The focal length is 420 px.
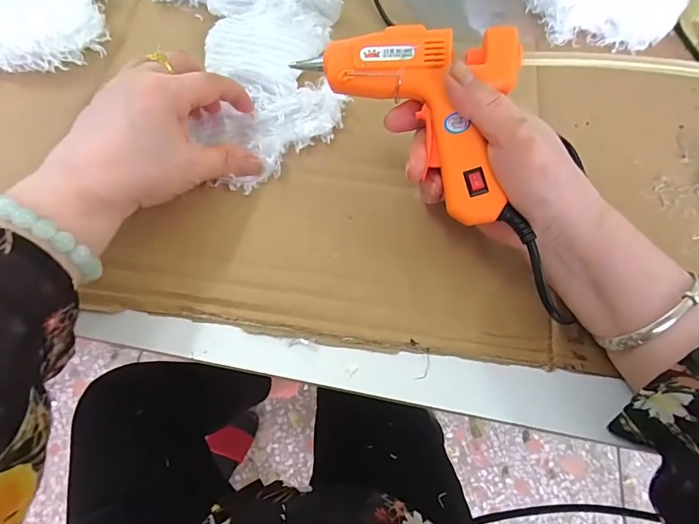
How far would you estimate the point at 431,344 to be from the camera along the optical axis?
26.5 cm

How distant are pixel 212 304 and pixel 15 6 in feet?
0.917

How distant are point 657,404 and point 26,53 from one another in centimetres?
47.1

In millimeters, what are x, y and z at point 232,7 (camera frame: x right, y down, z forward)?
(-98, -214, 352)

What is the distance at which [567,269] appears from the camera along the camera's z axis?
248mm

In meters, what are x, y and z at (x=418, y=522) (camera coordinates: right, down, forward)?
(0.051, 0.195, 0.314)

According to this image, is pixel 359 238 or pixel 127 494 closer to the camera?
pixel 359 238

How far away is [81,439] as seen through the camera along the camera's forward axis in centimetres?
46.1

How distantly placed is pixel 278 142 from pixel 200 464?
1.271 ft

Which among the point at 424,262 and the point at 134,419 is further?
the point at 134,419

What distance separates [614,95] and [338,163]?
0.245 metres

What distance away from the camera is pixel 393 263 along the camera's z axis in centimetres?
27.8

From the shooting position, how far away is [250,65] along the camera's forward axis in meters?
0.329

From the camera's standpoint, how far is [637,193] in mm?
321

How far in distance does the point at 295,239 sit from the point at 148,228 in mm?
100

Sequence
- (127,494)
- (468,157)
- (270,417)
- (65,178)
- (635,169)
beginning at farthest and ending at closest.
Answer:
(270,417) > (127,494) > (635,169) > (468,157) > (65,178)

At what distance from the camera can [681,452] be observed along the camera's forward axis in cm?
22.2

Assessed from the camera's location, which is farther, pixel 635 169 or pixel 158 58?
pixel 635 169

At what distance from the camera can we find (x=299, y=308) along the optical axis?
0.267 meters

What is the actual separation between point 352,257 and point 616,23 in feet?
1.097

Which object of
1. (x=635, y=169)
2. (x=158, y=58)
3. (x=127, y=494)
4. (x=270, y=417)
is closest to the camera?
(x=158, y=58)

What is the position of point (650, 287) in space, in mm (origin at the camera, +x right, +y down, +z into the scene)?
(163, 14, 227)

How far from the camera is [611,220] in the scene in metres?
0.230
